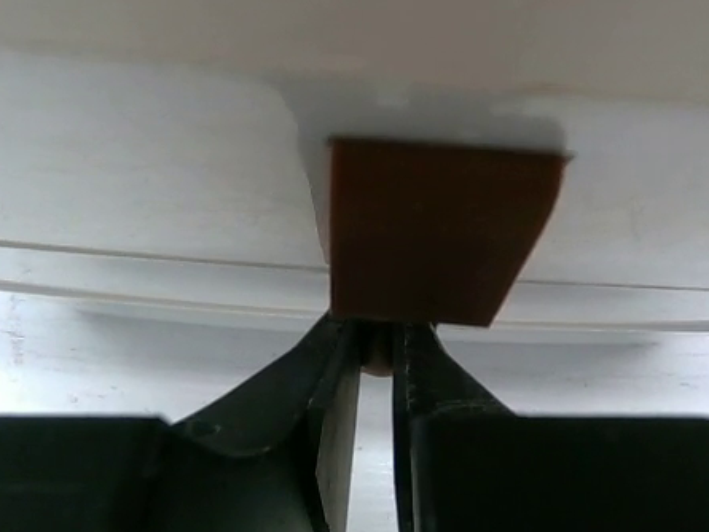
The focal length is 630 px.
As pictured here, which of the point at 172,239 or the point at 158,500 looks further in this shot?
the point at 172,239

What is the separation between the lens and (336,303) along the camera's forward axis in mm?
90

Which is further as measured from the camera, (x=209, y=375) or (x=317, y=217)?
(x=209, y=375)

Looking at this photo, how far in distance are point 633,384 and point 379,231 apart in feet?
0.736

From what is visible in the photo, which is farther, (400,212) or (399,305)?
(399,305)

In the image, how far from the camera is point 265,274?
0.417ft

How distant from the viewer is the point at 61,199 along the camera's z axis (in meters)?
0.090

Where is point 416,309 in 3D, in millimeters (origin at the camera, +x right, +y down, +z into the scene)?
(9, 6, 92)

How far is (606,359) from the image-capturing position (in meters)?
0.260

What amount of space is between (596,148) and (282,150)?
0.033m

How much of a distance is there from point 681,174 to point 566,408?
8.24 inches

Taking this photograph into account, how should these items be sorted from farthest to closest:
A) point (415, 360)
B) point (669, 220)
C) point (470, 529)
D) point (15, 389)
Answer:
point (15, 389), point (415, 360), point (669, 220), point (470, 529)

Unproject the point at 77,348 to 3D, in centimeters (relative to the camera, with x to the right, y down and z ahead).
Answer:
(-11.1, 3.3, 26.1)

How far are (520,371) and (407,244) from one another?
0.656ft

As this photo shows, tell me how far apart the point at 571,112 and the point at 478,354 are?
0.214 meters

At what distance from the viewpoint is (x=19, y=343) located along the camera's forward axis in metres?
0.262

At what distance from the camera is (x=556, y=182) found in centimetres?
6.4

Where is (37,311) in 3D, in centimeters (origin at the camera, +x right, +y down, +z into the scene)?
(-12.9, 1.8, 26.4)

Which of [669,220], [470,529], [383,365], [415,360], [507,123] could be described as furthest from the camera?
[383,365]

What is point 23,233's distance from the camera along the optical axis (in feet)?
0.357

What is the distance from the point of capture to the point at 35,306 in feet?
0.866

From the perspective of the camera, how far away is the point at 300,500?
62 mm
